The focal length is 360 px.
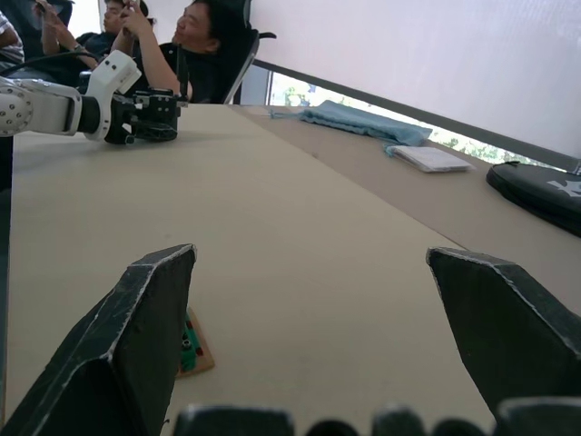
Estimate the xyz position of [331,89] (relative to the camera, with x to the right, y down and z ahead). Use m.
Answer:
(0.140, -0.457, 1.259)

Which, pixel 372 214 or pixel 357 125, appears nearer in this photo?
pixel 372 214

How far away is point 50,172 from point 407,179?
0.48 metres

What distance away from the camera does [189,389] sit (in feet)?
0.62

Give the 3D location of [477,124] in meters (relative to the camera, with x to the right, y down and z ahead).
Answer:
(0.473, -0.241, 0.906)

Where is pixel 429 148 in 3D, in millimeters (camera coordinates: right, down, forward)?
(272, -140, 707)

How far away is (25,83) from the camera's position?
0.39 m

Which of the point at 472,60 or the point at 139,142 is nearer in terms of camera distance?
the point at 139,142

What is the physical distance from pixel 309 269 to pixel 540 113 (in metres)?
0.80

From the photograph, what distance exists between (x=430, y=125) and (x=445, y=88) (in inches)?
4.09

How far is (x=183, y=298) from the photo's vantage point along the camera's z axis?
9.6 centimetres

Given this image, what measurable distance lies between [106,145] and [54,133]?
7.6 cm

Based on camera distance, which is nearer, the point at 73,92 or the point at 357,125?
the point at 73,92

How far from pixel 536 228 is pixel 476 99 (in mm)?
569

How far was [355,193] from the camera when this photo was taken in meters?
0.47

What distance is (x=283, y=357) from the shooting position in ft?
0.71

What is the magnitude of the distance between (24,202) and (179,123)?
0.35m

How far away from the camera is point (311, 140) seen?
674 mm

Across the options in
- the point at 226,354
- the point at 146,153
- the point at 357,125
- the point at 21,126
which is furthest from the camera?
the point at 357,125

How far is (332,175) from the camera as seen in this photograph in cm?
51.9

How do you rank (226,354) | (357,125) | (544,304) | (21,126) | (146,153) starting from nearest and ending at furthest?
(544,304) → (226,354) → (21,126) → (146,153) → (357,125)

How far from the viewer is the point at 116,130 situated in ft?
1.57

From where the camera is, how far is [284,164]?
53.1cm
